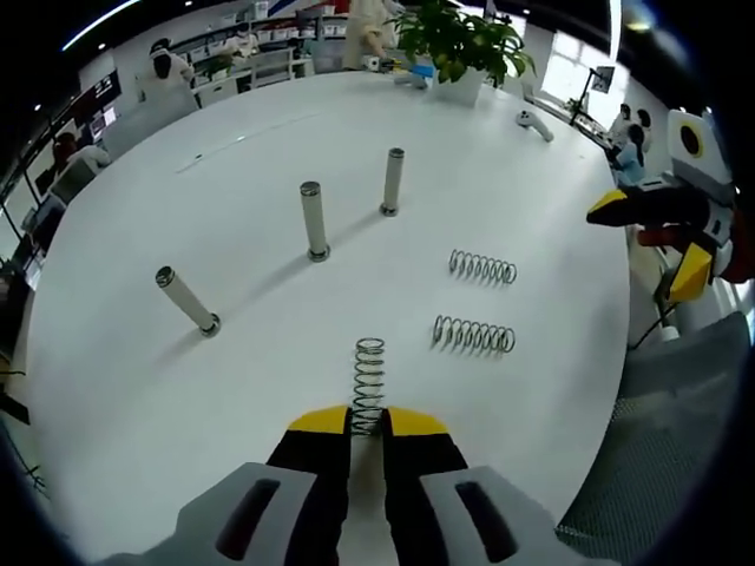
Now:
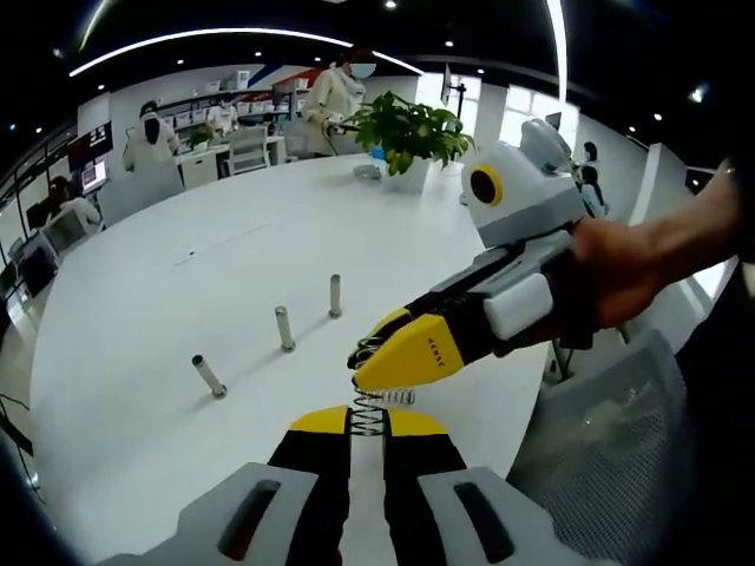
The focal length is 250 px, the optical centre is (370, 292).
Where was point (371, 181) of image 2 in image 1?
[414, 90]
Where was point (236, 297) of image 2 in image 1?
[248, 193]
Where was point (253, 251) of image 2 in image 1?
[274, 145]
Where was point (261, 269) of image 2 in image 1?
[284, 161]
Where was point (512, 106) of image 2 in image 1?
[559, 52]
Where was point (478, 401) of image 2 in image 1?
[572, 353]
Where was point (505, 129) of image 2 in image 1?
[550, 73]
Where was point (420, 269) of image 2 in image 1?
[489, 175]
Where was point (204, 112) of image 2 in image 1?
[221, 44]
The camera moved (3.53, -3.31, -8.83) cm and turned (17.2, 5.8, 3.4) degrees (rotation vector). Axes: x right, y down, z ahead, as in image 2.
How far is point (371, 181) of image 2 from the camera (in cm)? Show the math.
Match in image 1: (414, 90)
Lens distortion: too large to triangulate
Estimated depth ≈ 85.2 cm
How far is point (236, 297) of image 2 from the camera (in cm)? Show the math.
Match in image 1: (248, 193)
Lens distortion: too large to triangulate
Estimated depth ≈ 31.8 cm
